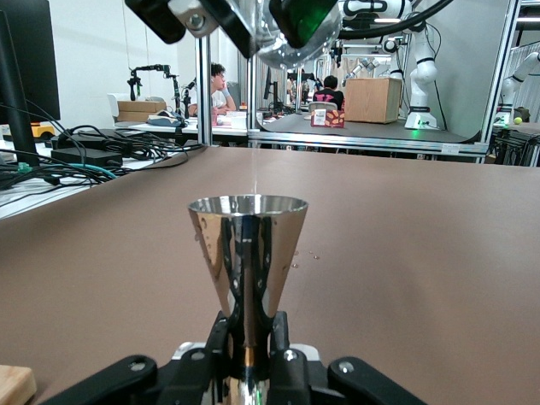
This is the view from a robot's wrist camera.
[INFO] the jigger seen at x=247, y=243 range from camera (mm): 107
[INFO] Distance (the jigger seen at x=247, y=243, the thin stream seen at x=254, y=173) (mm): 733
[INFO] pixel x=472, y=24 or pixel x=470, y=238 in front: pixel x=470, y=238
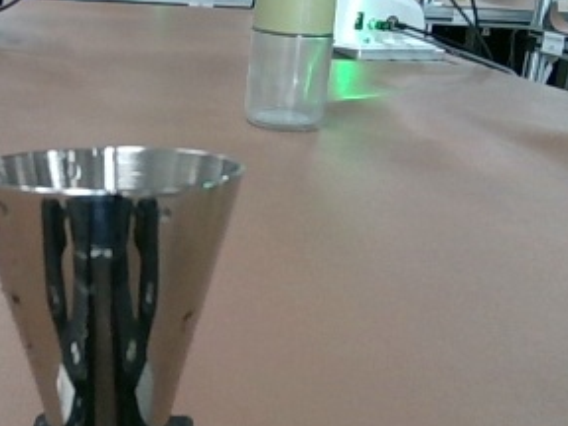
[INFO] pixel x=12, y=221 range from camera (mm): 106
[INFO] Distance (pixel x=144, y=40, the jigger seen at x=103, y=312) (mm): 1107
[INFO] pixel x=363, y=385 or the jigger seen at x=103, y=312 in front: jigger seen at x=103, y=312
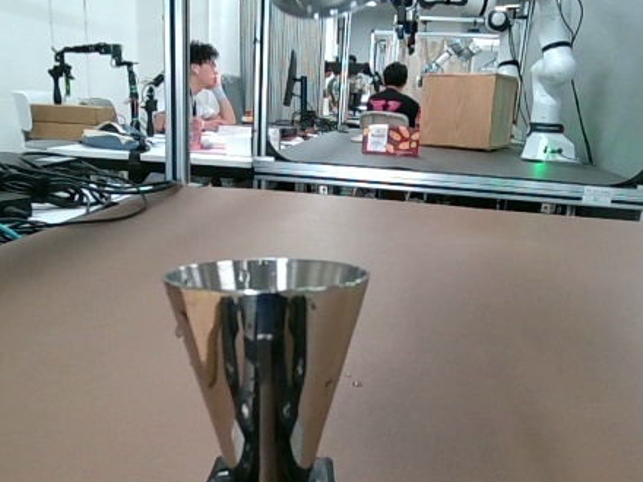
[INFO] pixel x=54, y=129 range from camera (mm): 2277
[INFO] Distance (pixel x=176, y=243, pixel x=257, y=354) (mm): 664
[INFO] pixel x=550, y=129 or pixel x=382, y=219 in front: pixel x=382, y=219
